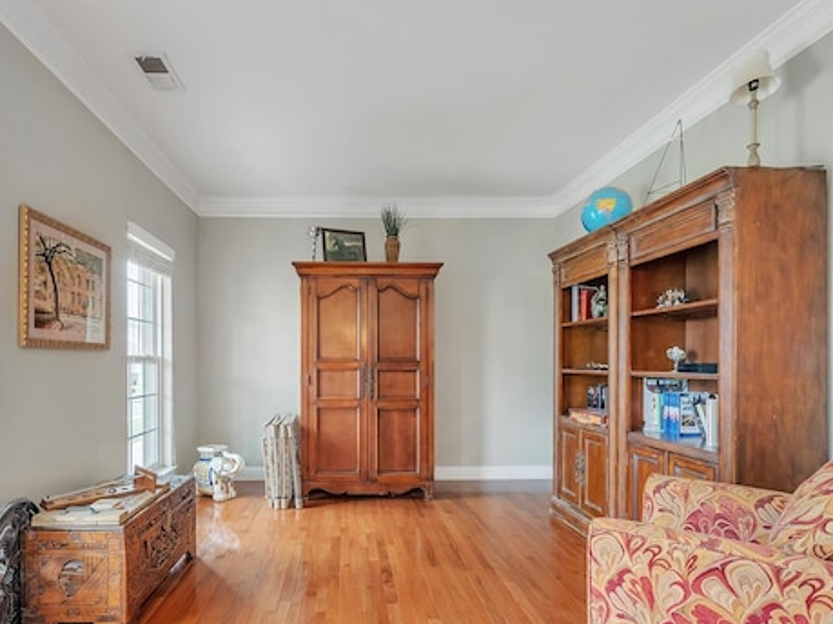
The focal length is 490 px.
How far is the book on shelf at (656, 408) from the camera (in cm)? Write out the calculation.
Edges: (657, 378), (657, 433)
Physical size ≈ 31.9 cm
Apparent size = 433 − 378 = 55 px
Distance from the camera = focal length × physical size ÷ apparent size = 490 × 31.9 ÷ 55 = 284.2 cm
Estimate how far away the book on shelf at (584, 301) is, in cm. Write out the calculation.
Edges: (585, 284), (585, 320)
Physical size ≈ 25.4 cm
Apparent size = 320 − 284 = 36 px
Distance from the camera = focal length × physical size ÷ apparent size = 490 × 25.4 ÷ 36 = 345.7 cm
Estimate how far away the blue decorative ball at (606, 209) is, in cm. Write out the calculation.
Edges: (580, 221), (630, 196)
Physical size ≈ 35.4 cm
Apparent size = √((630 − 580)² + (221 − 196)²) = 56 px
Distance from the camera = focal length × physical size ÷ apparent size = 490 × 35.4 ÷ 56 = 309.8 cm
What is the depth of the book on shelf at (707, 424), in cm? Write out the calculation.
Edges: (707, 392), (707, 448)
Physical size ≈ 27.0 cm
Apparent size = 448 − 392 = 56 px
Distance from the camera = focal length × physical size ÷ apparent size = 490 × 27.0 ÷ 56 = 236.2 cm
